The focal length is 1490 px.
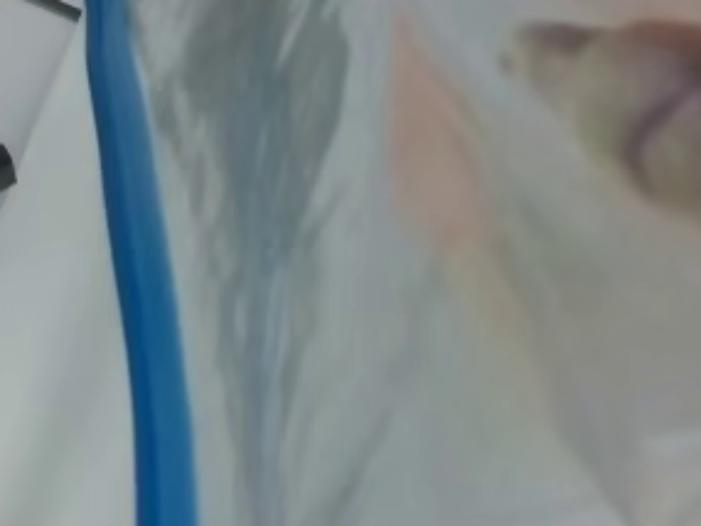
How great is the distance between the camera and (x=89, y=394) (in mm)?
560

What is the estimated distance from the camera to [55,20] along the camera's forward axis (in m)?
0.748

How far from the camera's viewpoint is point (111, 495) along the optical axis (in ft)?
1.682

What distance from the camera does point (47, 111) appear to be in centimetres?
72.3

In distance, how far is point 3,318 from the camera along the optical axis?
0.681 metres

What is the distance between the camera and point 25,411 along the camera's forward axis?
61.6 centimetres
